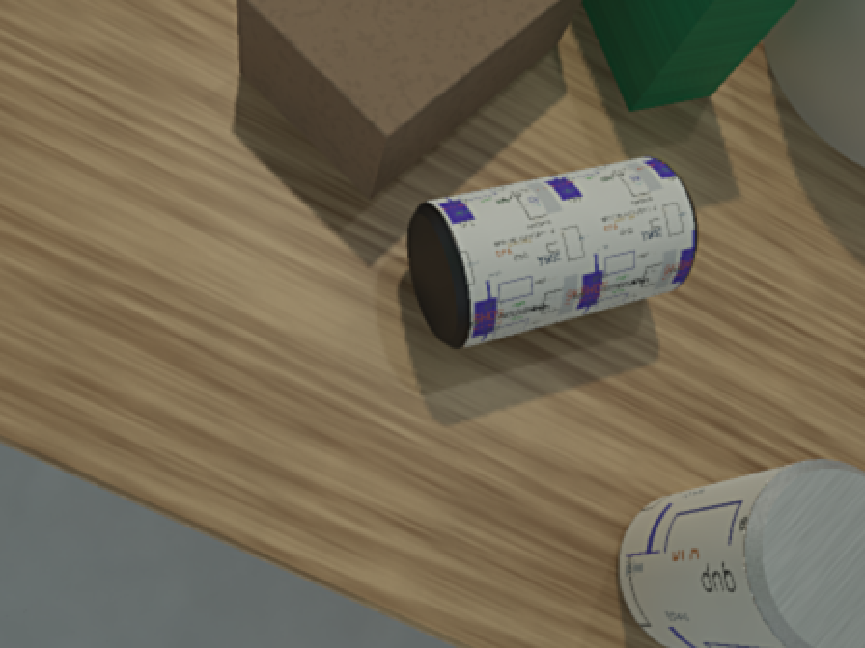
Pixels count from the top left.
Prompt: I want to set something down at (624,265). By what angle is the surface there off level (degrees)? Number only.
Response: 44

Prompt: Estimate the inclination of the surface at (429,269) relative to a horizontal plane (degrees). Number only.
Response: 90

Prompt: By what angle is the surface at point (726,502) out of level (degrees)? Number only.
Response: 90

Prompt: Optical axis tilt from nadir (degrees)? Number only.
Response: 23

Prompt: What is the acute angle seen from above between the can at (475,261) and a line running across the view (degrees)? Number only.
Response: 19

